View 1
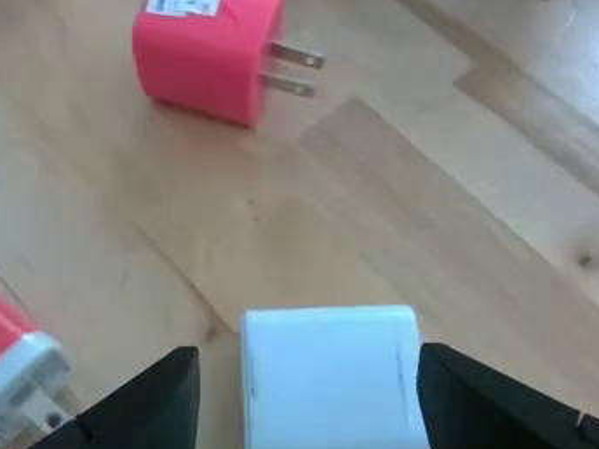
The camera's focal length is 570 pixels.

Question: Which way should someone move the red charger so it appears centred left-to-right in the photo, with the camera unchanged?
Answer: right

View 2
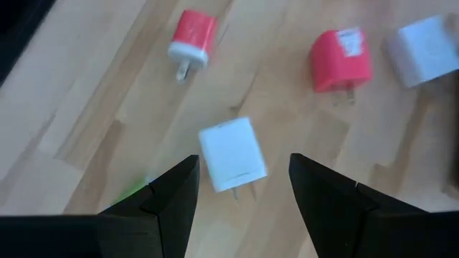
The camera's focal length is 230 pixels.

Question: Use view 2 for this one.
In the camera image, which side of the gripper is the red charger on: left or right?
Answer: right

